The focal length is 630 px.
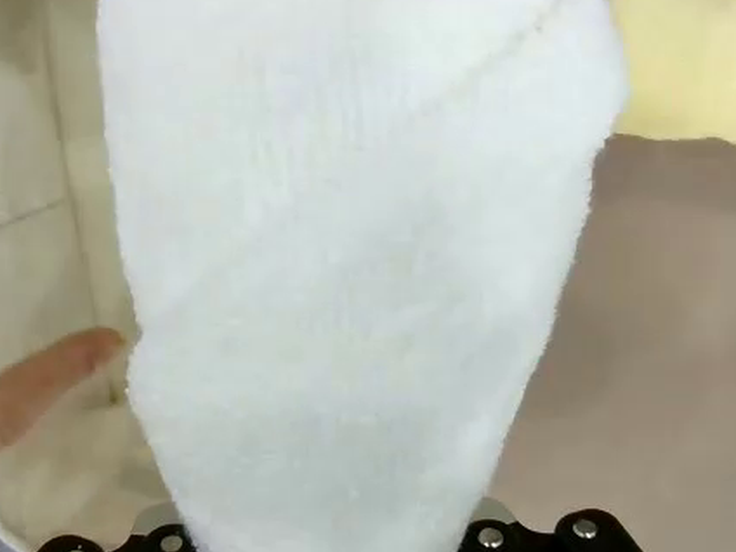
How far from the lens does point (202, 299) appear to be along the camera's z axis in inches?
2.94

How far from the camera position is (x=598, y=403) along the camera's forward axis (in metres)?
0.364

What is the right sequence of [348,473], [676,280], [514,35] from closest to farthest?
[514,35], [348,473], [676,280]

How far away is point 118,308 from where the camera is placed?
0.340 metres

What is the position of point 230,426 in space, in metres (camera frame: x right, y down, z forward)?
(-0.019, 0.020, 0.082)

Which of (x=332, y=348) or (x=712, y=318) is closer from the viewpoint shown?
(x=332, y=348)

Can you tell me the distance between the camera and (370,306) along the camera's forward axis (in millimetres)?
74

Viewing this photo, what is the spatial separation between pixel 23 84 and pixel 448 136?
269mm

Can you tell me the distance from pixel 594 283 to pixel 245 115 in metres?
0.302

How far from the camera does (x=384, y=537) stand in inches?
3.58

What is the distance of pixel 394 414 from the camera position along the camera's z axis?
0.081 metres

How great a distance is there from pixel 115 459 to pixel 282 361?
28.0cm

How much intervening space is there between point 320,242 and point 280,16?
0.025 meters

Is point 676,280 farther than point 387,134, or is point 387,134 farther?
point 676,280

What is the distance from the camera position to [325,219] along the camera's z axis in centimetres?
6.9

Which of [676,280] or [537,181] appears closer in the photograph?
[537,181]

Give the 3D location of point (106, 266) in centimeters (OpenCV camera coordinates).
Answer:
(-14.5, -0.6, 32.9)

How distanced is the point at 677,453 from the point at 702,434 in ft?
0.069

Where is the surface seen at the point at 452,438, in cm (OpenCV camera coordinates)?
(1.2, 2.2, 8.4)

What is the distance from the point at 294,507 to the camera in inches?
3.46

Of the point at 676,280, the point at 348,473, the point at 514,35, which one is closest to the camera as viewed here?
the point at 514,35

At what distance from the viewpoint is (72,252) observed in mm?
313
